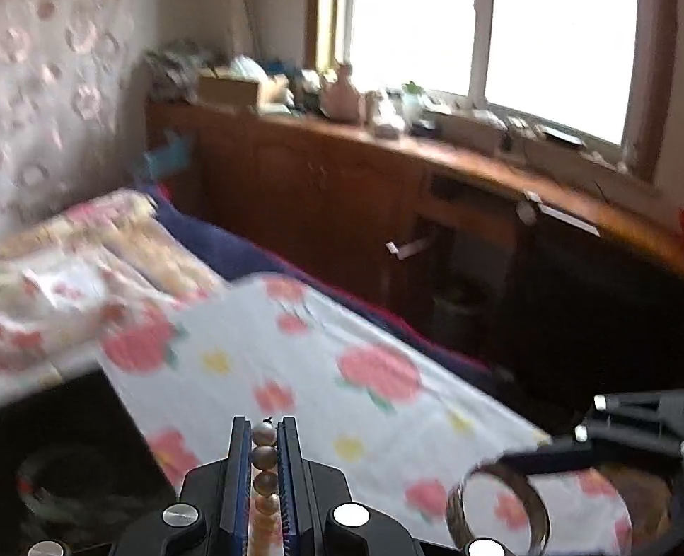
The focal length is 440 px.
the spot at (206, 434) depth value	30 cm
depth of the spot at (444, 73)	166 cm
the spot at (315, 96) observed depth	179 cm
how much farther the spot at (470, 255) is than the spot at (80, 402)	138 cm
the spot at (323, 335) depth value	43 cm
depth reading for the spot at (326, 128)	152 cm
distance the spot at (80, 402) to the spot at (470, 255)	155 cm
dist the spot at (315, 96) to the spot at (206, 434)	175 cm
